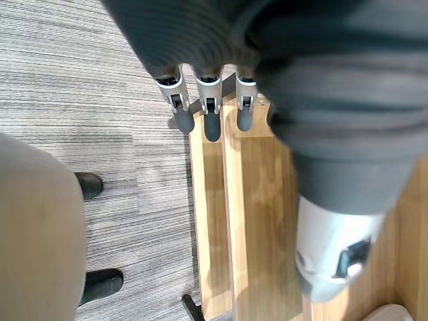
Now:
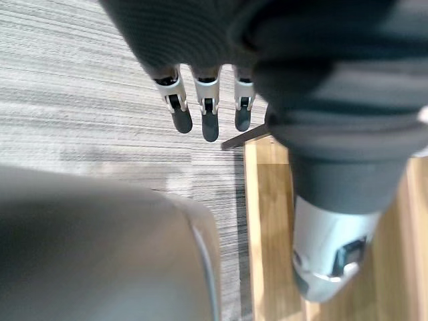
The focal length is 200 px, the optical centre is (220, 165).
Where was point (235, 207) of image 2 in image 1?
[187, 187]
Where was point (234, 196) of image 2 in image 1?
[186, 176]
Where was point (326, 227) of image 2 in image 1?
on the gripper
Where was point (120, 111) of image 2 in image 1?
[38, 86]
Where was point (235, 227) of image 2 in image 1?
[186, 206]
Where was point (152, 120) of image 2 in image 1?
[80, 95]
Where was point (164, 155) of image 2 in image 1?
[99, 135]
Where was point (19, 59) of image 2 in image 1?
out of view
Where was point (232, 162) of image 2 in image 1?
[182, 141]
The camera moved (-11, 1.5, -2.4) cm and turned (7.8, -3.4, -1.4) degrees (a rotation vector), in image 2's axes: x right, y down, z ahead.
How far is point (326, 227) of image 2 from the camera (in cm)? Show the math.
Same point in image 1: it moves with the camera, so can't triangulate
Depth ~ 6.1 cm
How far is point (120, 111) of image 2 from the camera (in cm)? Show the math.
Same point in image 1: (38, 86)
Lens distortion: small
Without the rotation = (38, 86) rotated by (-7.8, 3.4, 1.4) degrees = (67, 115)
Shift in x = 67 - 120 = -53 px
Pixels from centre = 67 - 220 = -153 px
Depth = (focal length * move right - pixels from centre * move ahead) / shift = (200 * (-11) - (-153) * (-2.4)) / (-53) = (-2200 - 367.2) / (-53) = -2567.2 / (-53) = 48.4 cm
